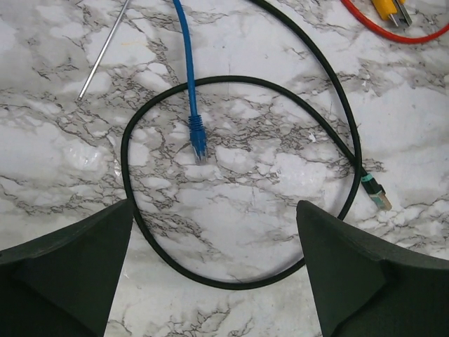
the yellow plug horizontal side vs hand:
Right
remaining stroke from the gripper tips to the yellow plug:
233 mm
